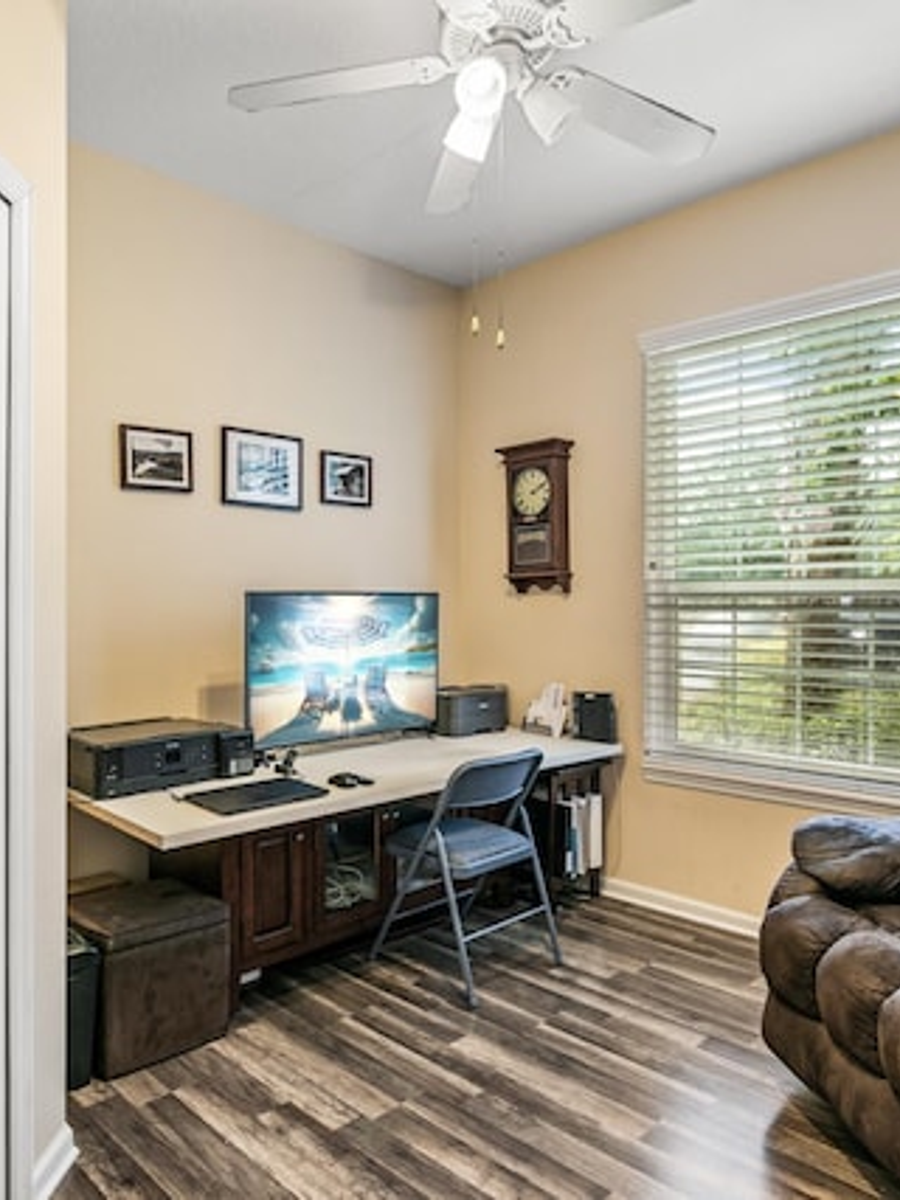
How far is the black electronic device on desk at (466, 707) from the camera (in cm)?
362.5
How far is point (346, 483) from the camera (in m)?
3.637
